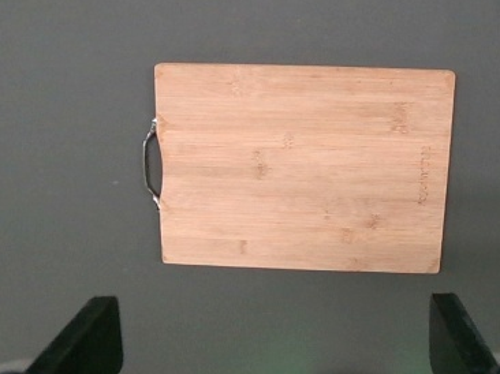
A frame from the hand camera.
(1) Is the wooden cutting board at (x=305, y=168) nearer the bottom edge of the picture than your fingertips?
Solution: no
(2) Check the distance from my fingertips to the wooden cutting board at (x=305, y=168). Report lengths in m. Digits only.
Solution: 0.441
